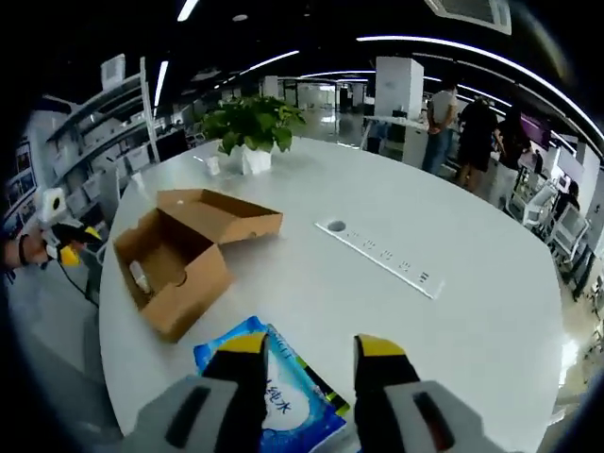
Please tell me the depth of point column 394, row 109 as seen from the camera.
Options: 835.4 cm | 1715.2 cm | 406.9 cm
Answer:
406.9 cm
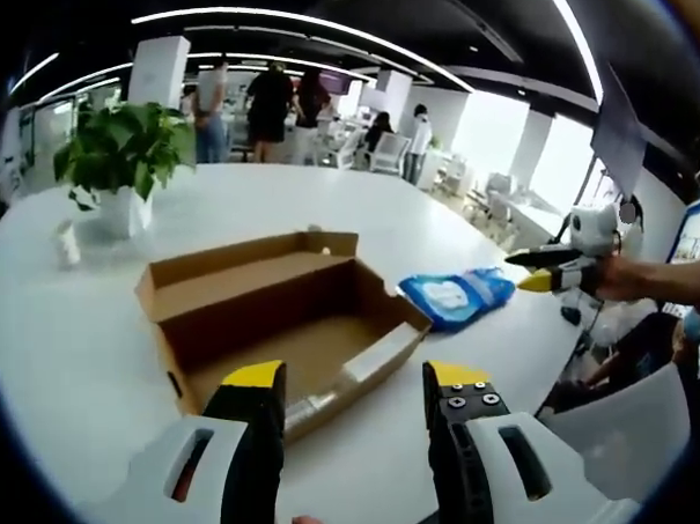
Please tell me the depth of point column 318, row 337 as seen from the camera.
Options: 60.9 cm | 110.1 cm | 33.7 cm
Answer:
33.7 cm
